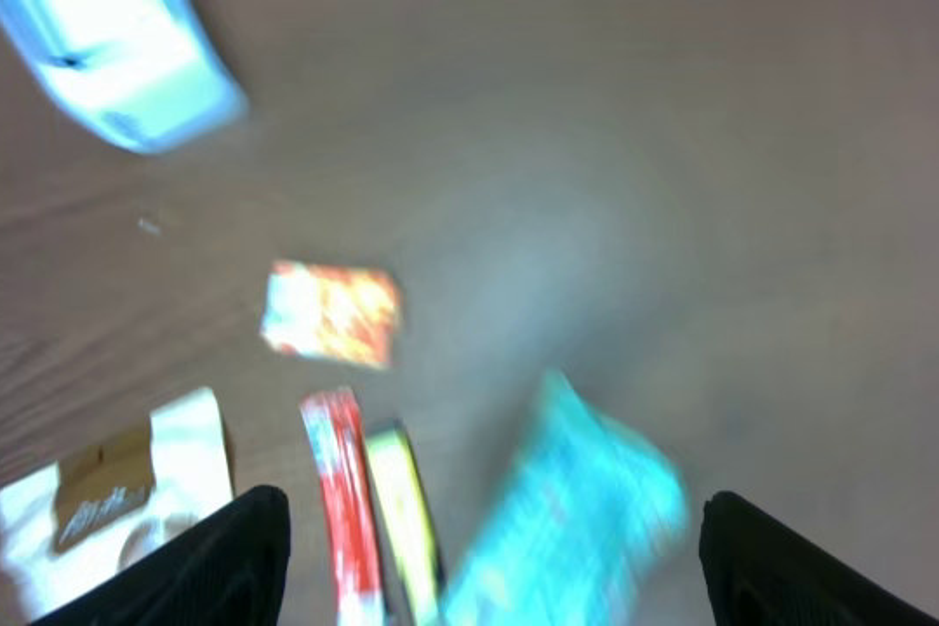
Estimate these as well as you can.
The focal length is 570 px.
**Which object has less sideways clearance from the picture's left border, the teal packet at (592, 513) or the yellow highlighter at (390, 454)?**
the yellow highlighter

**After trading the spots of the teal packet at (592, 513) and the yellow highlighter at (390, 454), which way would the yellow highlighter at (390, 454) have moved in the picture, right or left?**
right

